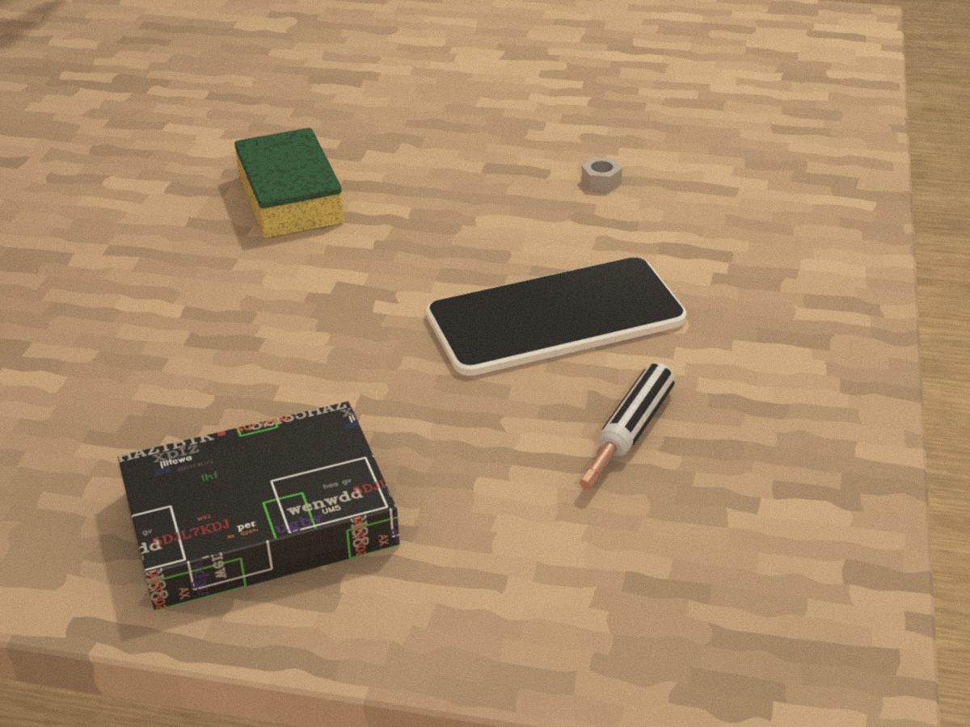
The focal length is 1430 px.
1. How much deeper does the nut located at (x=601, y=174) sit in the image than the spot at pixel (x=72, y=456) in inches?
8.1 inches
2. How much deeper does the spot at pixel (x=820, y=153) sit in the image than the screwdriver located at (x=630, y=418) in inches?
10.3 inches
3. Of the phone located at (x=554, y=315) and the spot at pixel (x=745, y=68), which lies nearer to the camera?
the phone located at (x=554, y=315)
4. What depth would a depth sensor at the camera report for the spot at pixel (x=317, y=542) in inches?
29.2 inches
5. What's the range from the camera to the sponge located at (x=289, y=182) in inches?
39.2 inches
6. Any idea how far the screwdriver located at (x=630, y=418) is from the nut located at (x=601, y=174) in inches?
10.7 inches
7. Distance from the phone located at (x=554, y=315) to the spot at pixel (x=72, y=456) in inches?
12.1 inches
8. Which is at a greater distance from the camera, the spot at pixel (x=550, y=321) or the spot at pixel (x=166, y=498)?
the spot at pixel (x=550, y=321)
